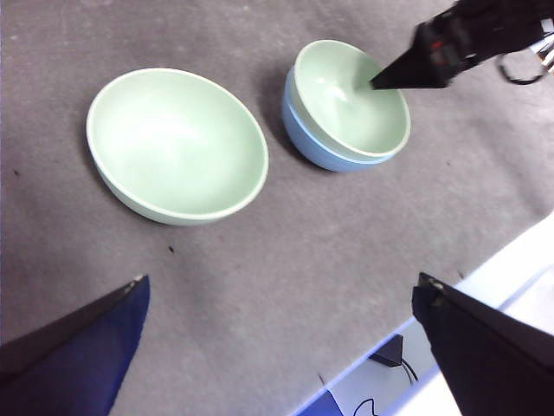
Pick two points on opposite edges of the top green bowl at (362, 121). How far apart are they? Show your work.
Actual size: about 14.2 cm
Edges: (301, 50), (394, 152)
Apparent size = sqrt((394 - 301)^2 + (152 - 50)^2) = 138 px
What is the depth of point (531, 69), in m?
0.832
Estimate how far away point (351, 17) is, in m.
0.608
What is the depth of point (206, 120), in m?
0.361
